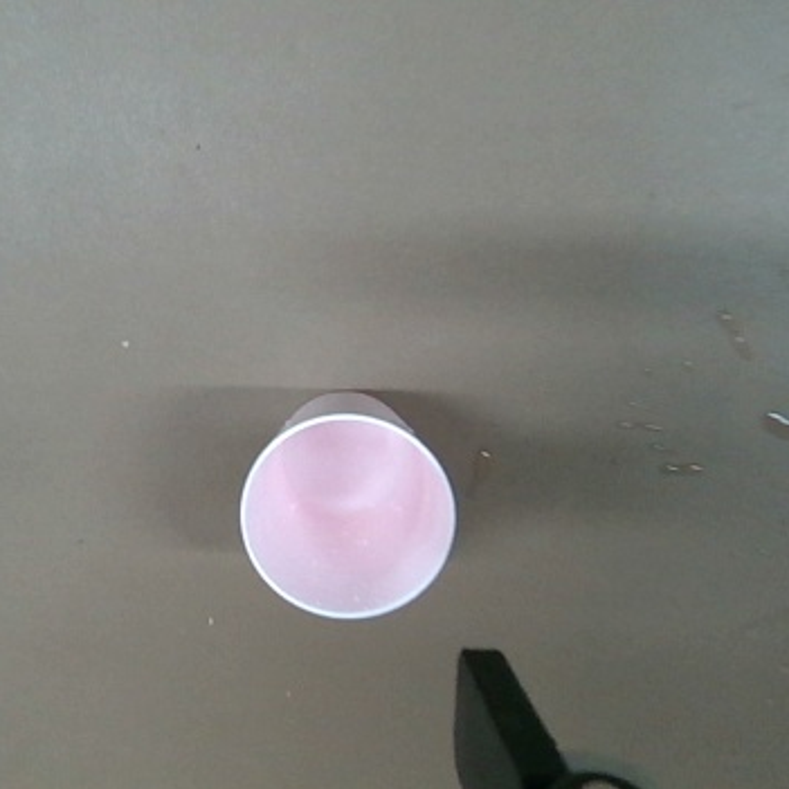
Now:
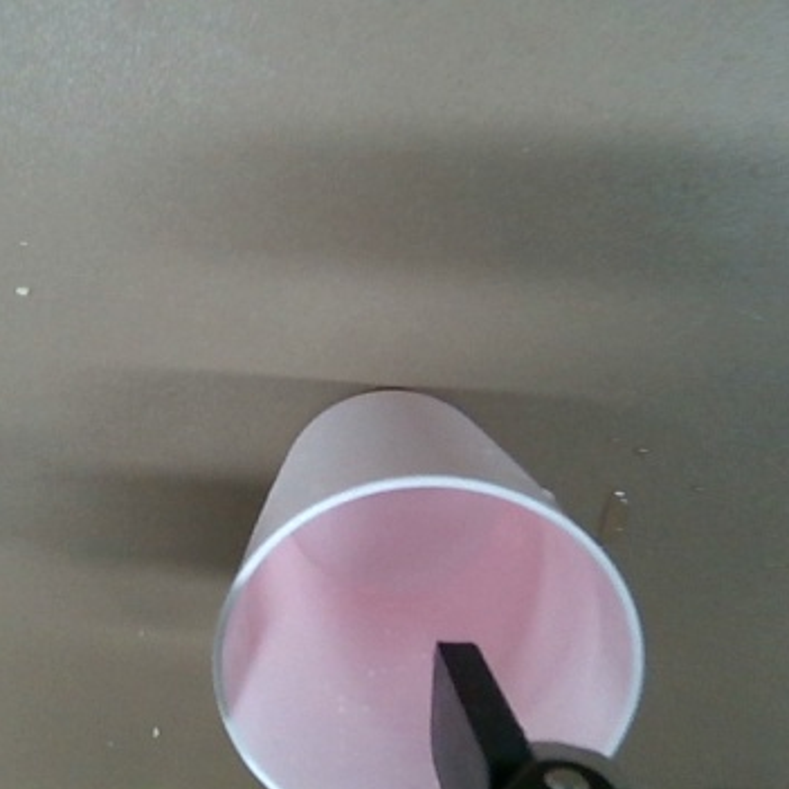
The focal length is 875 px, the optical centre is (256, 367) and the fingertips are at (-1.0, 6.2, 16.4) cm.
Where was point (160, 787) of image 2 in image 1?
[216, 659]
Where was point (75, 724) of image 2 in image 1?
[157, 618]
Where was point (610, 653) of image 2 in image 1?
[441, 515]
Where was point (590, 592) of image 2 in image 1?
[427, 484]
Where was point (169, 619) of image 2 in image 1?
[215, 543]
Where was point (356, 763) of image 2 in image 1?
[323, 587]
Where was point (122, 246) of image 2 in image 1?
[184, 315]
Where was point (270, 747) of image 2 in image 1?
[275, 569]
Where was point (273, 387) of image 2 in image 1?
[273, 394]
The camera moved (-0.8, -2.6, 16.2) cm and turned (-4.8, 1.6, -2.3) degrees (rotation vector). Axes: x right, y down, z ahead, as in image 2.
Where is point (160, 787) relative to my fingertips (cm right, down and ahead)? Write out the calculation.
In image 1: (216, 659)
Lens distortion: small
Without the rotation = (216, 659) rotated by (4.8, -1.6, 2.3) degrees = (183, 578)
Disparity in y = 578 − 787 = -209 px
Pixels from centre = 578 − 367 = 211 px
Depth = (focal length × move down − pixels from centre × move ahead) ÷ disparity = (875 × (-2.6) − 211 × 16.2) ÷ (-209) = (-2275 − 3418.2) ÷ (-209) = -5693.2 ÷ (-209) = 27.2 cm
Right of the camera ≈ -3.0 cm
Down from the camera ≈ 13.3 cm
From the fingertips = (right, down, depth) − fingertips = (-3.0, 13.3, 27.2) − (-1.0, 6.2, 16.4) = (-2.0, 7.1, 10.8) cm
Between the fingers? no
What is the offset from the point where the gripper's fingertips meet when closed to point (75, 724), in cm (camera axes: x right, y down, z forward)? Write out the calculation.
In image 1: (157, 618)
Lens distortion: small
Without the rotation = (157, 618) rotated by (4.8, -1.6, 2.3) degrees = (126, 537)
Disparity in y = 537 − 724 = -187 px
Pixels from centre = 537 − 367 = 170 px
Depth = (focal length × move down − pixels from centre × move ahead) ÷ disparity = (875 × (-2.6) − 170 × 16.2) ÷ (-187) = (-2275 − 2754) ÷ (-187) = -5029 ÷ (-187) = 26.9 cm
Right of the camera = (x − centre x) × depth ÷ focal length = (75 − 256) × 26.9 ÷ 875 = -5.6 cm
Down from the camera = (y − centre y) × depth ÷ focal length = (724 − 367) × 26.9 ÷ 875 = 11.0 cm
From the fingertips = (right, down, depth) − fingertips = (-5.6, 11.0, 26.9) − (-1.0, 6.2, 16.4) = (-4.6, 4.8, 10.5) cm
Between the fingers? no
